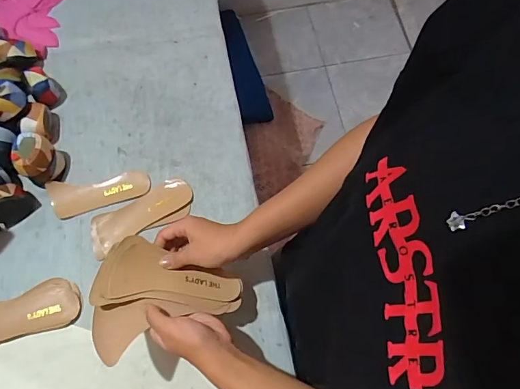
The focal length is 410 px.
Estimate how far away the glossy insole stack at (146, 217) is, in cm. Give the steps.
Edge pixels: (91, 242), (192, 189)
Physical size ≈ 17.1 cm
Size in pixels = √((192 − 91)² + (242 − 189)²) = 114 px
Depth = focal length × physical size / size in pixels = 410 × 17.1 / 114 = 61.5 cm
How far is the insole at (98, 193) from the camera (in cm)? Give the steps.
Edge pixels: (51, 202), (150, 188)
Physical size ≈ 15.6 cm
Size in pixels = √((150 − 51)² + (202 − 188)²) = 100 px
Depth = focal length × physical size / size in pixels = 410 × 15.6 / 100 = 64.0 cm
